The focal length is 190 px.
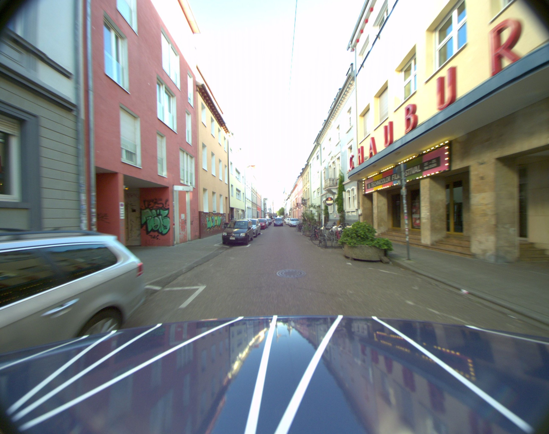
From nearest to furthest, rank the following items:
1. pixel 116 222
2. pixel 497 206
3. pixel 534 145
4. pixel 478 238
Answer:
pixel 534 145 → pixel 497 206 → pixel 478 238 → pixel 116 222

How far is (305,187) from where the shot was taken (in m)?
44.3

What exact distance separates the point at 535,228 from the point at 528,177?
1.56 metres

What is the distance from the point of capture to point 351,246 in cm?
688

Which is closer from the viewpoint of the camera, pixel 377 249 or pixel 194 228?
pixel 377 249

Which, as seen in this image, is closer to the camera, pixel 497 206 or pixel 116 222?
pixel 497 206

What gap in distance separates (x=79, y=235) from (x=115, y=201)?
5.94 ft

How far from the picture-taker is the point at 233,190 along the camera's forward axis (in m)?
24.1

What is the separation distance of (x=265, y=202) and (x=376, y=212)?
221 feet

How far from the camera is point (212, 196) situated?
1716cm

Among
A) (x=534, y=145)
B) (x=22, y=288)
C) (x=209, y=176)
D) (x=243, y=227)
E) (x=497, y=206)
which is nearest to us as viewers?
(x=22, y=288)

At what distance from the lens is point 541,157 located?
479 centimetres

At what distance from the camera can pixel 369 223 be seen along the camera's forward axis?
1390 centimetres

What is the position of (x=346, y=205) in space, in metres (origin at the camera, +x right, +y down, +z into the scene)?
(6.42, -1.21, 17.49)

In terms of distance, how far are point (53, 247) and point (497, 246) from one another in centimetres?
943

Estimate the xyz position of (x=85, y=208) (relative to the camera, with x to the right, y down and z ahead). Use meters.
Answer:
(-5.61, -0.30, 5.69)

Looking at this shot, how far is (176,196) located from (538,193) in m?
14.5

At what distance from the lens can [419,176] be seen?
8105mm

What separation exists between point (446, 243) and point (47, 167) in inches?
509

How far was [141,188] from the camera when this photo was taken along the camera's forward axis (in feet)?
31.0

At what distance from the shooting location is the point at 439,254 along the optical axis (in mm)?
7199

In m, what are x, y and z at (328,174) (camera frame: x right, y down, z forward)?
(6.53, -5.57, 23.94)

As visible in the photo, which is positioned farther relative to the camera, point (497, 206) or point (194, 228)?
point (194, 228)
